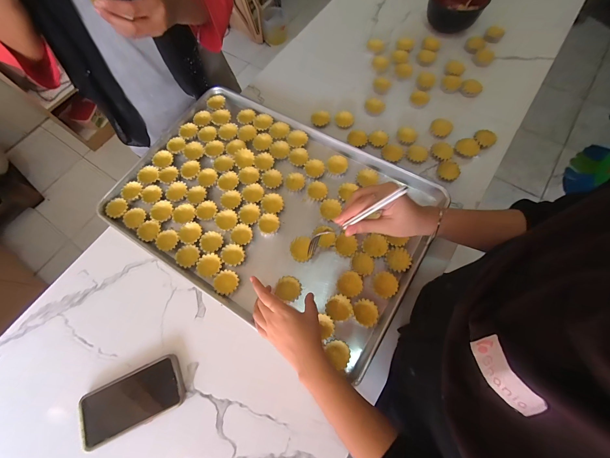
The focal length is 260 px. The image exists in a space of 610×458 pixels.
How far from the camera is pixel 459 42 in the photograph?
627 millimetres

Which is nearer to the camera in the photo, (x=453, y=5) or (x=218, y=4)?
(x=218, y=4)

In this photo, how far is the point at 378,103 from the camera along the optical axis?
1.966 feet

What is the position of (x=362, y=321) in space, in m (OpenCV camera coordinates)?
(0.096, 0.154, 0.432)

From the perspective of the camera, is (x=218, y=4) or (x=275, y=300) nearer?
(x=275, y=300)

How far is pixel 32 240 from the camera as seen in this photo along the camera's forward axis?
1.341 metres

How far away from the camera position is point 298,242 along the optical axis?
48.6 cm

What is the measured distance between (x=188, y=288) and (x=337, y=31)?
74.5 cm

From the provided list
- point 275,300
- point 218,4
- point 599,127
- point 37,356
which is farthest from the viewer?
point 599,127

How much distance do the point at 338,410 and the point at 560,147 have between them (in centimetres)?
179.7

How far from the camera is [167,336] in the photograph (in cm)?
45.4

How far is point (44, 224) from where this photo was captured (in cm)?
140.3

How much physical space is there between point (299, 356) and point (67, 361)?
413mm

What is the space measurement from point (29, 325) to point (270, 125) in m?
0.602

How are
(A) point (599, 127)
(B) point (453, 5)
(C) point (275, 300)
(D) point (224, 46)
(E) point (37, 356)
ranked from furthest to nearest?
(D) point (224, 46)
(A) point (599, 127)
(B) point (453, 5)
(E) point (37, 356)
(C) point (275, 300)

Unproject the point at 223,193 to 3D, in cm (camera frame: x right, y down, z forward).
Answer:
(-16.7, -7.3, 53.4)

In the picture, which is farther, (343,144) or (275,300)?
(343,144)

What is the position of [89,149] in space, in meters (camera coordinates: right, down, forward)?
(-1.325, -0.486, 1.594)

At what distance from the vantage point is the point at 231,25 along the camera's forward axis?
187.7cm

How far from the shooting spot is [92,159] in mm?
1571

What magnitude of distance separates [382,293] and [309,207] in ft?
0.720

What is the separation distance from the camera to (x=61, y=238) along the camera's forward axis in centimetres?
136.3

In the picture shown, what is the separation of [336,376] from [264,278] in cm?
20.6
